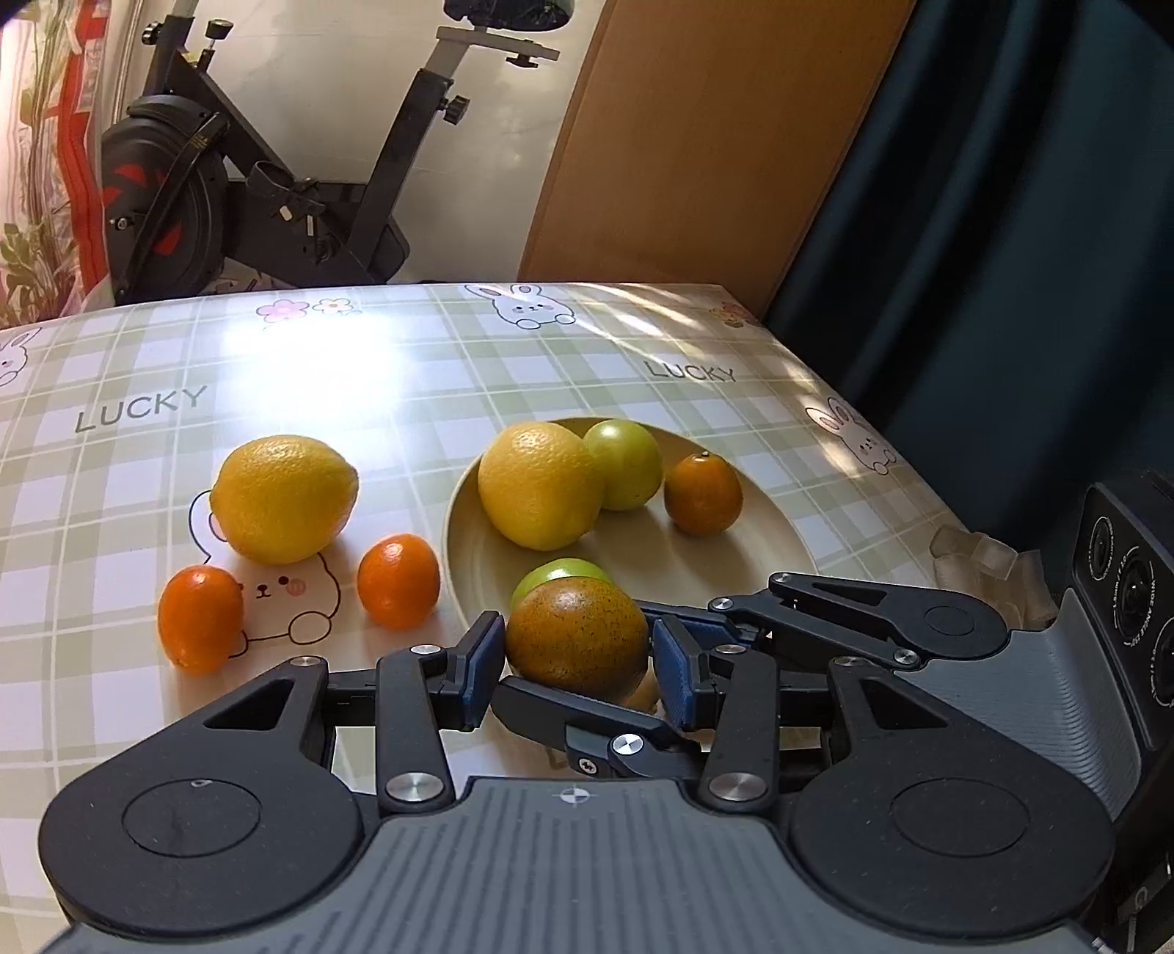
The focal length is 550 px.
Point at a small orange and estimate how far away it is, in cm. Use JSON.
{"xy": [703, 494], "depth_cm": 27.6}
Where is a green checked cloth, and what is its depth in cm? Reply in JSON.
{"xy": [514, 368], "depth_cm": 36.6}
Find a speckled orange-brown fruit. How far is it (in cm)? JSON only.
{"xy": [578, 630], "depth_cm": 13.7}
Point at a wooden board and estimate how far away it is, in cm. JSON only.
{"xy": [698, 147], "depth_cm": 49.6}
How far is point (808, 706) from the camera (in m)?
0.089
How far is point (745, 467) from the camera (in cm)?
36.3
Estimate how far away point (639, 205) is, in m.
0.552
